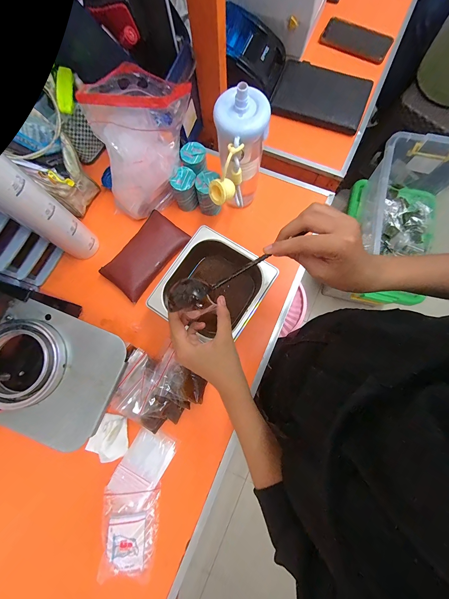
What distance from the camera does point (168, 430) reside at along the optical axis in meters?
0.465

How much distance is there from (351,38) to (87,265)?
33.92 inches

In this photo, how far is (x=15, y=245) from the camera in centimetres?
46.1

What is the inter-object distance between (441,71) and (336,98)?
0.612 meters

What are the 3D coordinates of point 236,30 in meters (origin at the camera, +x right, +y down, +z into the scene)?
(0.025, -0.565, 0.526)

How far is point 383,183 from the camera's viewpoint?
1.017m

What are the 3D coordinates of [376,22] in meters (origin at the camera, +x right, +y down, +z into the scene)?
(0.417, -0.762, 0.689)

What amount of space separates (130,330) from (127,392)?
13.2 cm

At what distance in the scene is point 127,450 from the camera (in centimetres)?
46.1

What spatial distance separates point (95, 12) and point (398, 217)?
1.145 metres

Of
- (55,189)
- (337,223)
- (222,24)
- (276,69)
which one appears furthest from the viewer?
(276,69)

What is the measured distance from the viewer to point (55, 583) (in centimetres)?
85.1

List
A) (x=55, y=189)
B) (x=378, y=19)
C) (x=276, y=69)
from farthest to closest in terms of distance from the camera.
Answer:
(x=378, y=19)
(x=276, y=69)
(x=55, y=189)

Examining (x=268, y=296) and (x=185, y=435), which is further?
(x=268, y=296)

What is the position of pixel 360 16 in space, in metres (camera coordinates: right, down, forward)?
(0.360, -0.748, 0.662)

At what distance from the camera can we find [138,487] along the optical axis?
44.3 centimetres

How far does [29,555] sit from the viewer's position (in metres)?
0.834

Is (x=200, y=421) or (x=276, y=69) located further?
(x=276, y=69)

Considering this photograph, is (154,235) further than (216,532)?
No

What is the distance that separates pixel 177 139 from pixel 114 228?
0.766 ft

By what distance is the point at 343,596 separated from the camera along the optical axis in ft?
3.790

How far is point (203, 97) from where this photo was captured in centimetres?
51.3

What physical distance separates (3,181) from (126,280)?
231 mm
